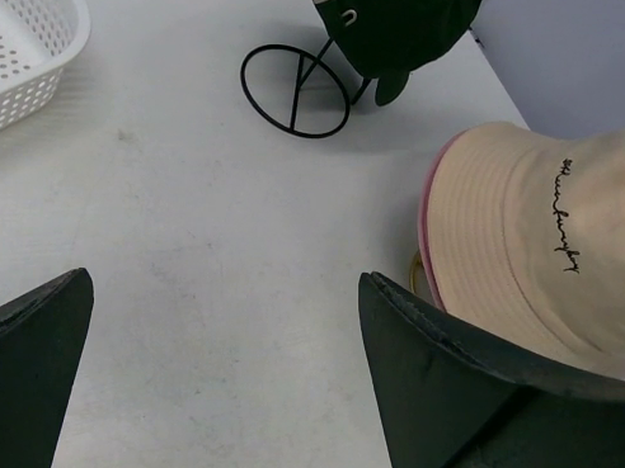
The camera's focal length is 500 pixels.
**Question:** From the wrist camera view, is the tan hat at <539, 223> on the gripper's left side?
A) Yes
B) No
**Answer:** B) No

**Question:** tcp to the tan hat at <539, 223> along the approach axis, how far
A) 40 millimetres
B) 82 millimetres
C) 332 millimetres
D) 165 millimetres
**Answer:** D) 165 millimetres

